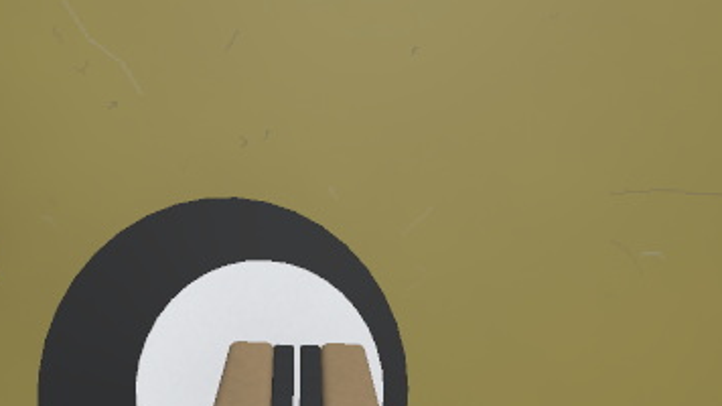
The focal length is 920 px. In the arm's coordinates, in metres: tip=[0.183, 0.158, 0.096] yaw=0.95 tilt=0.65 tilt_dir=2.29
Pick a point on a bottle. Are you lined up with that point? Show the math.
Bottle: pixel (195, 352)
Where the gripper would land if it went straight down: (285, 385)
Error right in the image ≈ -0.011 m
Error up in the image ≈ 0.003 m
Image right, in the arm's axes = (cos(yaw), sin(yaw)) = (cos(0.95), sin(0.95)) = (0.582, 0.813)
Image up, in the arm's axes = (-sin(yaw), cos(yaw)) = (-0.813, 0.582)
Move = error right · image right + error up · image up = -0.011 · (0.582, 0.813) + 0.003 · (-0.813, 0.582) = (-0.009, -0.007) m
New position = tip + move = (0.183, 0.158) + (-0.009, -0.007) = (0.174, 0.151) m
Length of the move = √((-0.009)² + (-0.007)²) = 0.011 m
Lined up (within 0.02 m)? 0.011 < 0.02, so yes
